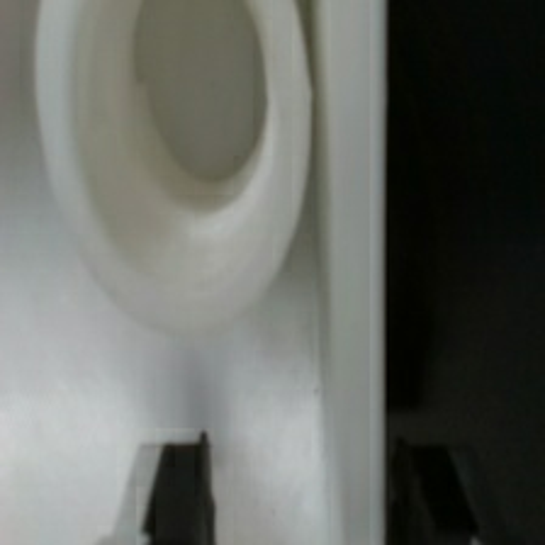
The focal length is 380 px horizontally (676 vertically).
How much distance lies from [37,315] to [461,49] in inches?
3.54

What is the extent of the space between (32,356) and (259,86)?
6.0 cm

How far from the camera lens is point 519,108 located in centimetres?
7.4

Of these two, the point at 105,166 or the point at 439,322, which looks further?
the point at 439,322

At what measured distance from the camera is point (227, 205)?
6.8 cm

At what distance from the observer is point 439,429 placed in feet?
0.30

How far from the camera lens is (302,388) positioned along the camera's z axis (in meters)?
0.09

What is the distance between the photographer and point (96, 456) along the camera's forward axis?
0.296 ft

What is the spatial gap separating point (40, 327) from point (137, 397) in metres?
0.02

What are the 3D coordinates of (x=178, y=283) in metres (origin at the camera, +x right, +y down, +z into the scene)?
(-0.014, 0.001, 0.056)

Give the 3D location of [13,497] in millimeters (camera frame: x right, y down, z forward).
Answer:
(-63, 31, 93)

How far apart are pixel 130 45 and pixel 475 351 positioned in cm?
7.9

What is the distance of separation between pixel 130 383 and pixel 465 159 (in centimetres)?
7.5

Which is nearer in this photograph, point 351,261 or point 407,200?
point 351,261

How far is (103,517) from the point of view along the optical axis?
94 millimetres

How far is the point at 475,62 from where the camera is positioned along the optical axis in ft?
0.24

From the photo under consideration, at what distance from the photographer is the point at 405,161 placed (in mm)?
76

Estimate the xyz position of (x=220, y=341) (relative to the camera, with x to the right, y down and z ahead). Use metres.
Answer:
(-0.012, 0.009, 0.084)

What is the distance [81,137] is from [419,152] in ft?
0.20

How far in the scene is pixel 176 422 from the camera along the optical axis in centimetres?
8.8
